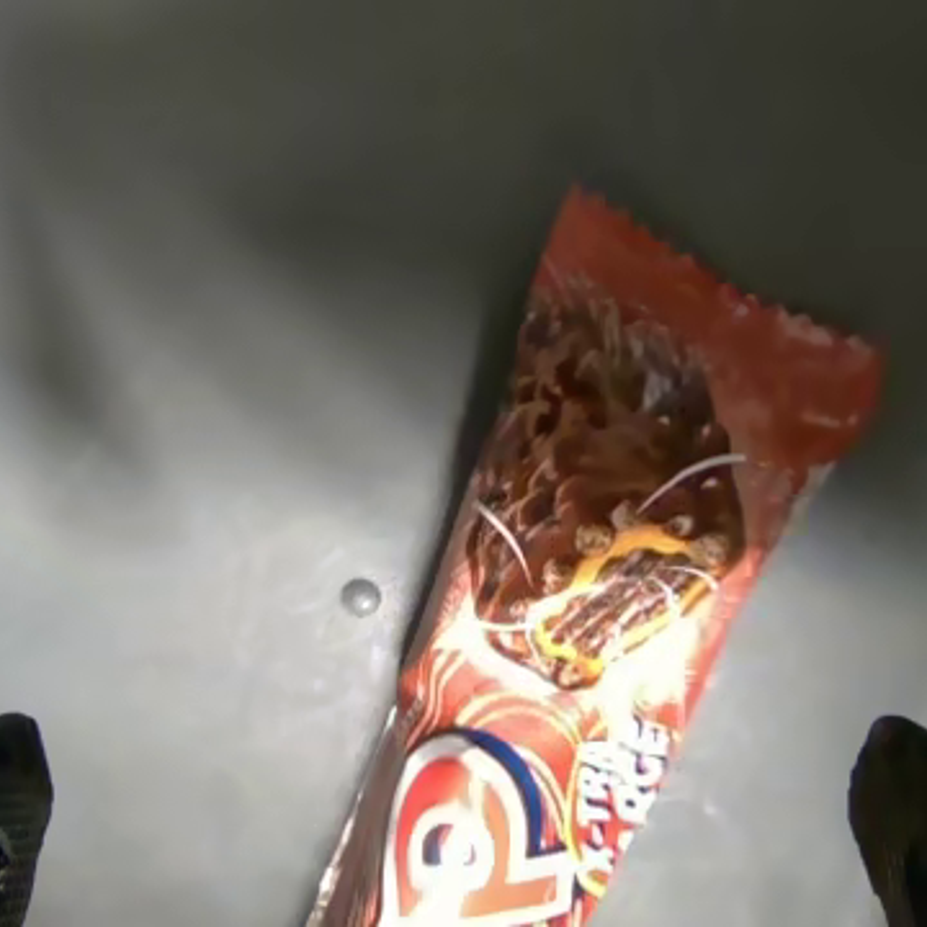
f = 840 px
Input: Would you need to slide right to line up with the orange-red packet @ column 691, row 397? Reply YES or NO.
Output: YES.
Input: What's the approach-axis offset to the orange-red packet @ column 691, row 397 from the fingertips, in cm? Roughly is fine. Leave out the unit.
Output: 4
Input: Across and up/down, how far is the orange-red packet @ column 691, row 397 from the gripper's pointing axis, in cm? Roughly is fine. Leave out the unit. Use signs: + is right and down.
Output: 3, -3
